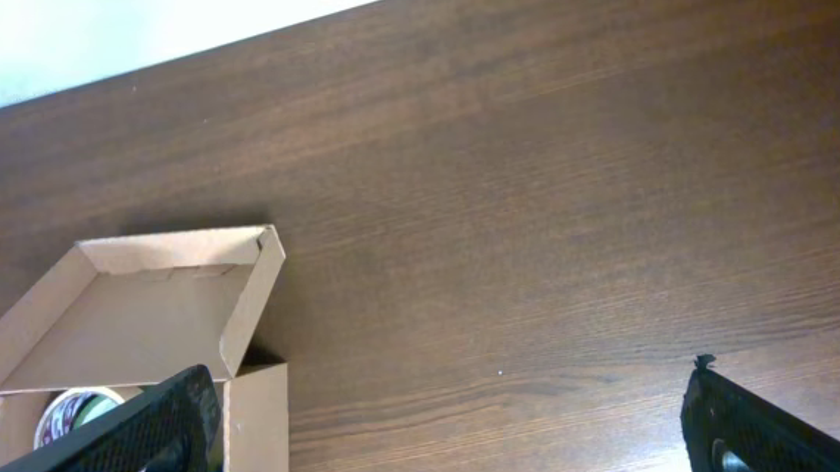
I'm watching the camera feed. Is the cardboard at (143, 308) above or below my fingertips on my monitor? Above.
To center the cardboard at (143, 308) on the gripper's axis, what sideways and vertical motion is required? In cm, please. Left: 27.6cm; down: 17.8cm.
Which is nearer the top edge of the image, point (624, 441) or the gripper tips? The gripper tips.
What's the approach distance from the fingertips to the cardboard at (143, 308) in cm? 27.5cm.
